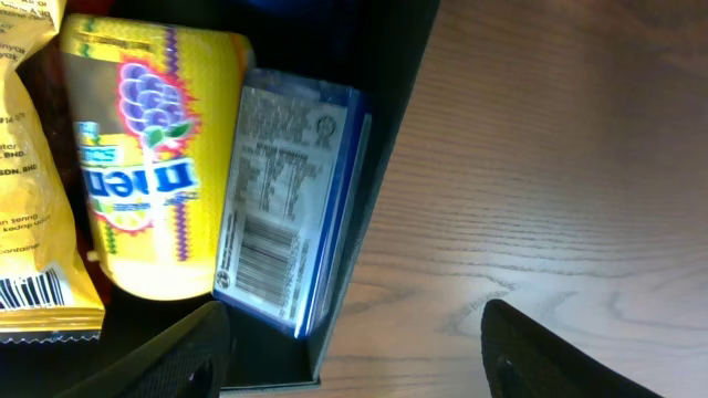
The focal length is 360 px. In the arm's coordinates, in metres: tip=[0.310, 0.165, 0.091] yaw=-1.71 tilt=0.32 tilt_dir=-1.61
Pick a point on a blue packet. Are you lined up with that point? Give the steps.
Blue packet: pixel (299, 224)
Where the gripper would land: (329, 282)
Offset right in the picture ≈ -0.008 m
Offset up in the picture ≈ 0.019 m
Picture right, in the arm's axes = (cos(yaw), sin(yaw)) = (cos(-1.71), sin(-1.71)) = (-0.139, -0.990)
Picture up, in the arm's axes = (-sin(yaw), cos(yaw)) = (0.990, -0.139)
Move = offset right · picture right + offset up · picture up = -0.008 · (-0.139, -0.990) + 0.019 · (0.990, -0.139) = (0.020, 0.005) m
New position = tip + move = (0.310, 0.165) + (0.020, 0.005) = (0.330, 0.170) m
Distance to move = √(0.020² + 0.005²) = 0.021 m
Lined up (within 0.02 m)? 0.021 ≥ 0.02, so no
